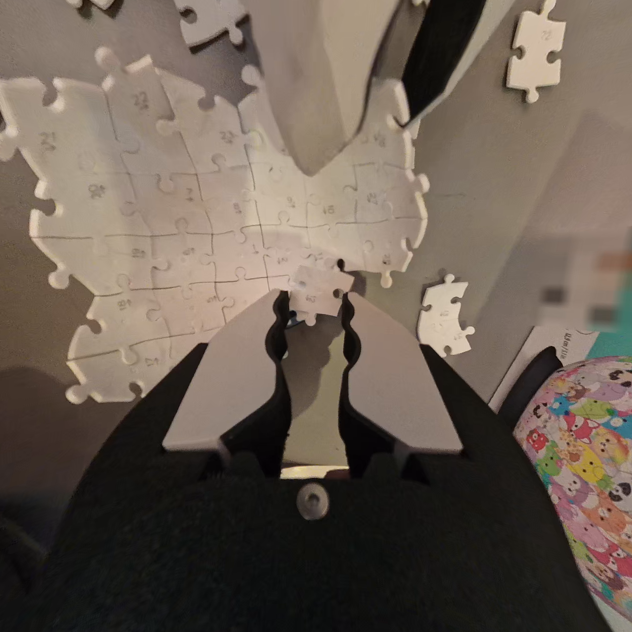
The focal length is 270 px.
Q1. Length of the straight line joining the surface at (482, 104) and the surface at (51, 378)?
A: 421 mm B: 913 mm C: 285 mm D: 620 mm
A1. C: 285 mm

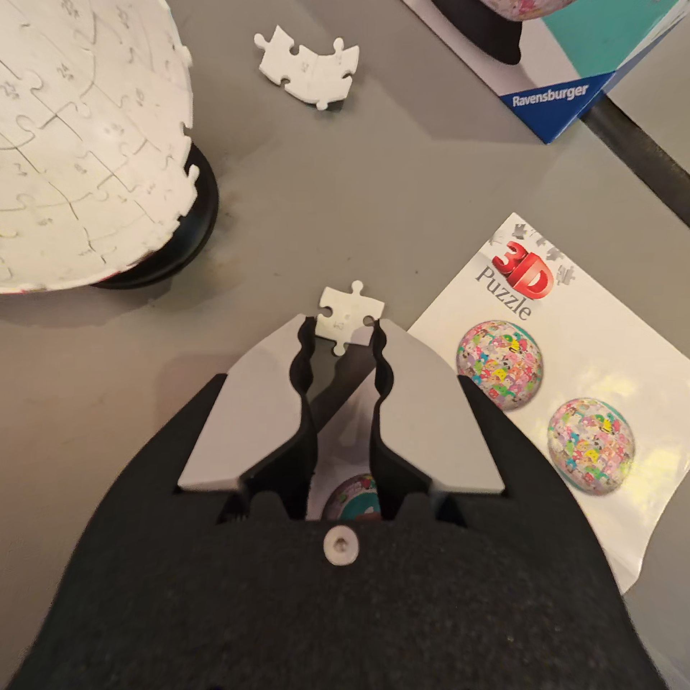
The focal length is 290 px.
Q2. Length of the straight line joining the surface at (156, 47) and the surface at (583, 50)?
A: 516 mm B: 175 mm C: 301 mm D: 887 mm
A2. B: 175 mm

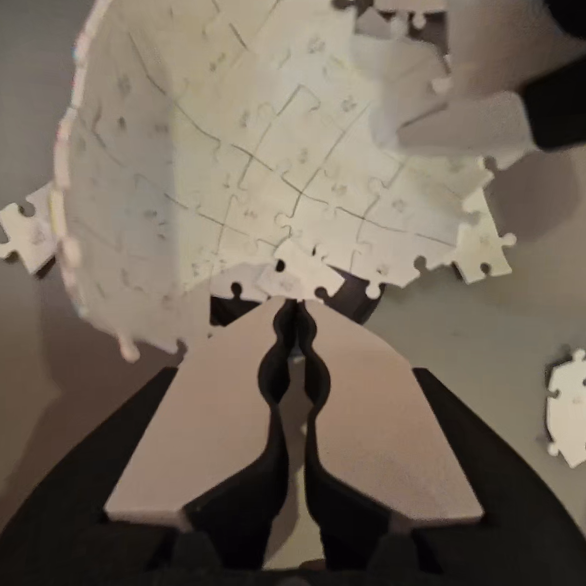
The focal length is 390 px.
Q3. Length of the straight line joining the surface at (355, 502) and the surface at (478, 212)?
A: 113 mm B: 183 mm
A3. A: 113 mm

